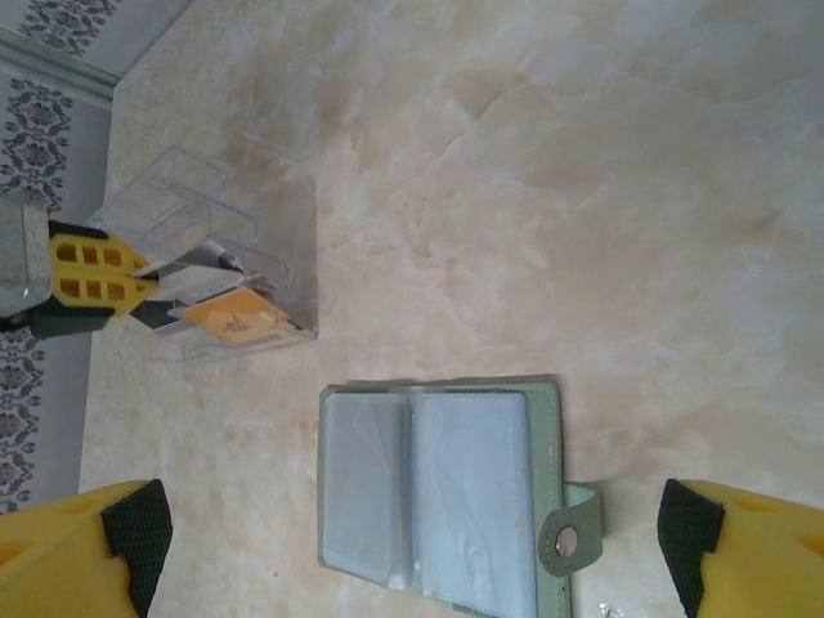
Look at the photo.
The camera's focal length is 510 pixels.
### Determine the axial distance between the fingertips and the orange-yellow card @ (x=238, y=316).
9.2 in or so.

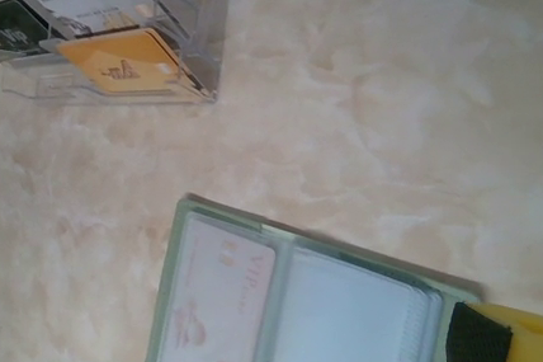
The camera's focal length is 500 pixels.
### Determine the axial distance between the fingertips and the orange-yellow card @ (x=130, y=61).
8.1 in or so.

